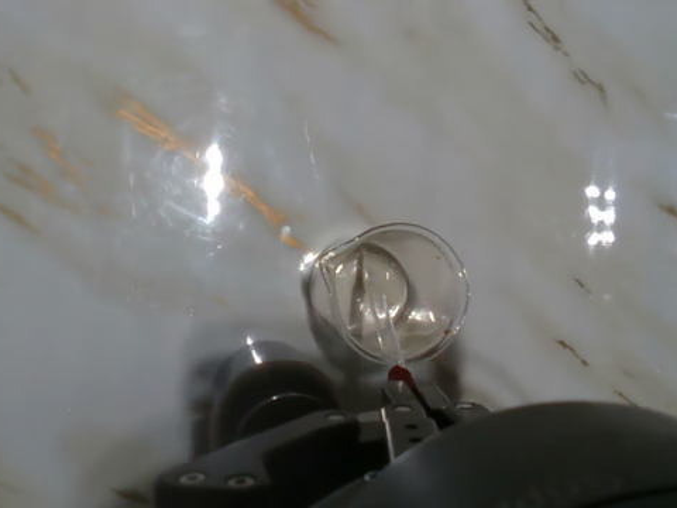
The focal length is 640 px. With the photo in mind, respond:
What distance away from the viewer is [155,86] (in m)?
0.310

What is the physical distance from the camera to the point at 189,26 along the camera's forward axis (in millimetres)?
314

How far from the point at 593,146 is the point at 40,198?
0.288 m

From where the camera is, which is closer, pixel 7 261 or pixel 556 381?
pixel 7 261

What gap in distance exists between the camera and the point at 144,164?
308 mm

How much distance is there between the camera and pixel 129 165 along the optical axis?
0.307 metres

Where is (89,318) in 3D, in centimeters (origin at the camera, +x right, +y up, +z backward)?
(-12.0, -3.1, -30.1)

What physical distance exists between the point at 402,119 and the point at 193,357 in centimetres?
16.2

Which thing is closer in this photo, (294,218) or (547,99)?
(294,218)

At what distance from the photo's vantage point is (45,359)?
11.70 inches

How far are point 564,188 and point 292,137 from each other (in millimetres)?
150

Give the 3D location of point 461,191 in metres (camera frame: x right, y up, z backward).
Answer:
(0.065, 0.033, -0.341)

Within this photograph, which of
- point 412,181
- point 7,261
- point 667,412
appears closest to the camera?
point 7,261

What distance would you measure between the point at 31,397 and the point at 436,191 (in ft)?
0.737

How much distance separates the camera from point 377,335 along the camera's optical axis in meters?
0.330

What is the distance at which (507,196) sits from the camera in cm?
34.6

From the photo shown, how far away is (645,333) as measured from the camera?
1.183 feet

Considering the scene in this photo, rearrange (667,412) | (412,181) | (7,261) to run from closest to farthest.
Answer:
(7,261) < (412,181) < (667,412)

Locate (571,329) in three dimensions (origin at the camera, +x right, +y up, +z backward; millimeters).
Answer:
(126, -41, -352)

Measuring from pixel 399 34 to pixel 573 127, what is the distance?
107 mm

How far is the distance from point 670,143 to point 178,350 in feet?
0.949

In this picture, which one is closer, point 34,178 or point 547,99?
point 34,178

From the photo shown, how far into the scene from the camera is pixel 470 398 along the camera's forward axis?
1.116 feet
